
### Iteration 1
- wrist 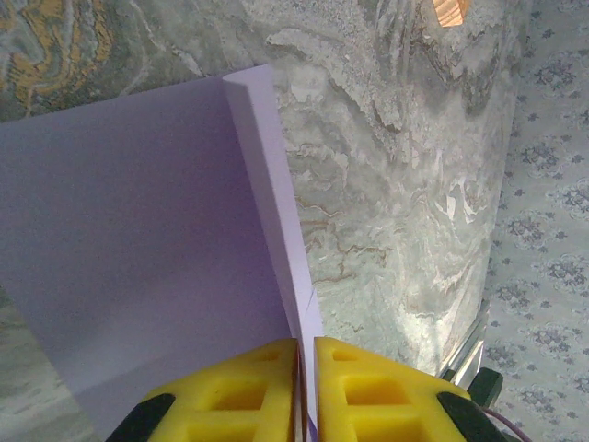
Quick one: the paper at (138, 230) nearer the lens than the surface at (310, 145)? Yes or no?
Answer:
Yes.
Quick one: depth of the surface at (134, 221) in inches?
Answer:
3.8 inches.
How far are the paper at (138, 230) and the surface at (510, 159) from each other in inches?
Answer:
24.0 inches.

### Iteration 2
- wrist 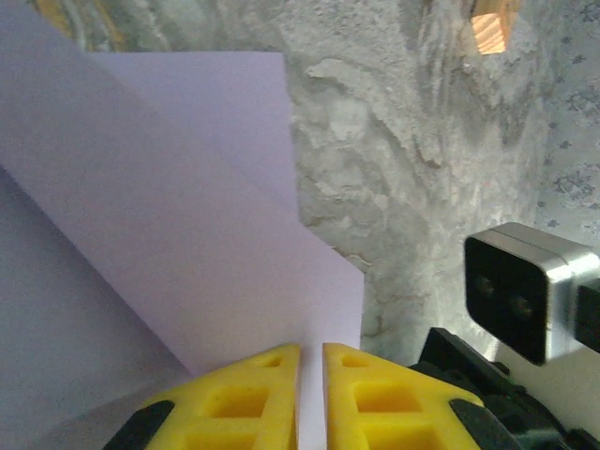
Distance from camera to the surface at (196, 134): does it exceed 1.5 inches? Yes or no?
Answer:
Yes.
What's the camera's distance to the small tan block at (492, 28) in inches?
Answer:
8.1 inches.

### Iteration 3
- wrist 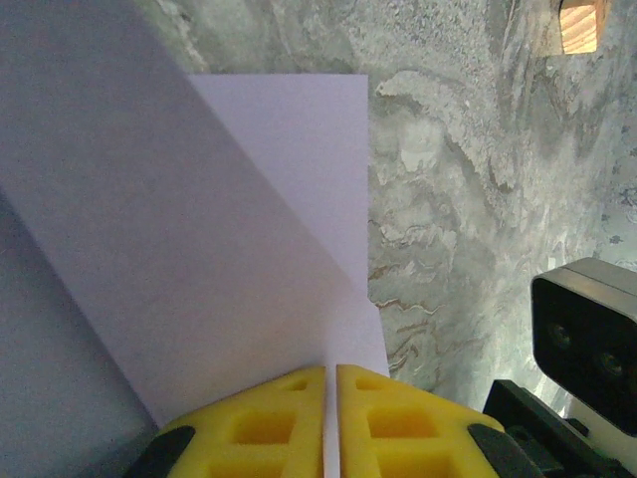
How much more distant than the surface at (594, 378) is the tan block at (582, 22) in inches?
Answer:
2.3 inches.

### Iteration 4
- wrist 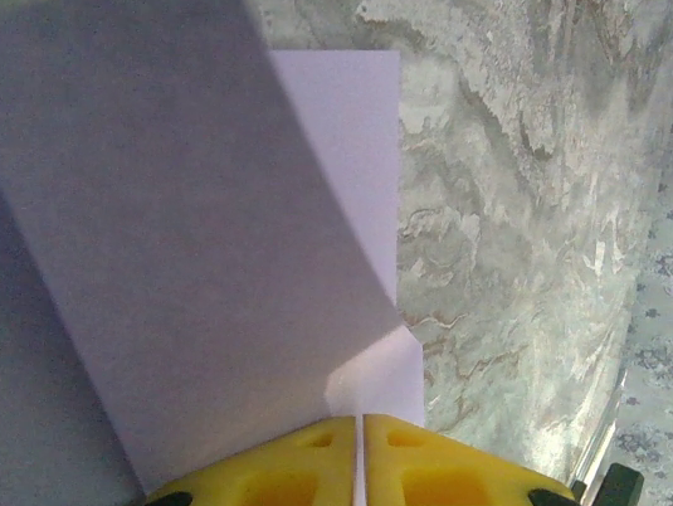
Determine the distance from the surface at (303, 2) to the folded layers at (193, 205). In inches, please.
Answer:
1.3 inches.
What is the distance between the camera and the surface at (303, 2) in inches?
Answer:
2.7 inches.

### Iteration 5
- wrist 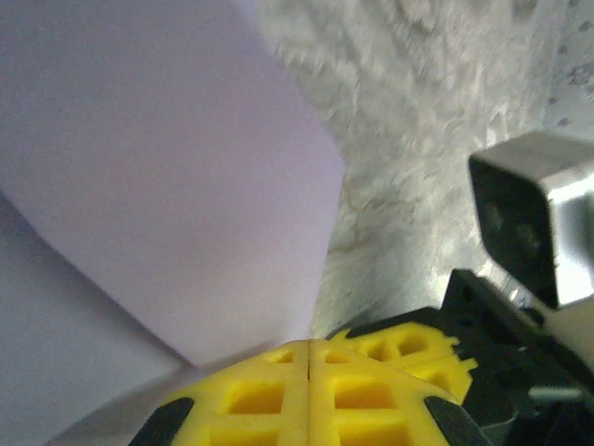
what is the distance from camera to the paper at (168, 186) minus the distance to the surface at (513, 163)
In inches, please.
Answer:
-1.0 inches.
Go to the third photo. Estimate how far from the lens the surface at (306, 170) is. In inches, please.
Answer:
3.1 inches.
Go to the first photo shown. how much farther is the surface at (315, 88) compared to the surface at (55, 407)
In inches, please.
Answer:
2.3 inches.
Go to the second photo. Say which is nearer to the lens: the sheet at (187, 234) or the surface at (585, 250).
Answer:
The sheet at (187, 234).
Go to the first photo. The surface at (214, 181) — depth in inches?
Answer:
4.4 inches.
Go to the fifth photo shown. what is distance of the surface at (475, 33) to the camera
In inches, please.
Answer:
7.8 inches.
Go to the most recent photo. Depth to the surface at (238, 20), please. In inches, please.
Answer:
3.2 inches.
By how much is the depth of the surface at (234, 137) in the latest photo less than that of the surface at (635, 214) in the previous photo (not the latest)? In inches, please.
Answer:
11.1 inches.
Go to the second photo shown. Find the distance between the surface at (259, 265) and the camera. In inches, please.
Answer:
3.3 inches.
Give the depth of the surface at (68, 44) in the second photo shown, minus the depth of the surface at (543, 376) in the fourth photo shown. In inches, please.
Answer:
-6.9 inches.
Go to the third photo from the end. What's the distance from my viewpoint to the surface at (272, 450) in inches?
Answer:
2.3 inches.
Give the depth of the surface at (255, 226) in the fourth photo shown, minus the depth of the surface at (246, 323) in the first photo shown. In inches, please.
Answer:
-2.5 inches.
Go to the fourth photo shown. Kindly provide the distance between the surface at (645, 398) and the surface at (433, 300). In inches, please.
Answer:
23.5 inches.
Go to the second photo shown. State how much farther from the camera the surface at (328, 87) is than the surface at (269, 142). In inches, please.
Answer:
1.0 inches.
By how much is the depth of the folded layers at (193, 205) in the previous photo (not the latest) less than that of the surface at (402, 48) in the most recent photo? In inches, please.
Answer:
3.1 inches.
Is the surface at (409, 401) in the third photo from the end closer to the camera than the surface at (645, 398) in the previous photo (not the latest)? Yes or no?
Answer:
Yes.
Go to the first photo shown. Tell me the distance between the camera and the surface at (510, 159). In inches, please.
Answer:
22.3 inches.
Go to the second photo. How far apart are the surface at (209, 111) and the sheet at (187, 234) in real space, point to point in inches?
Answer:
1.1 inches.
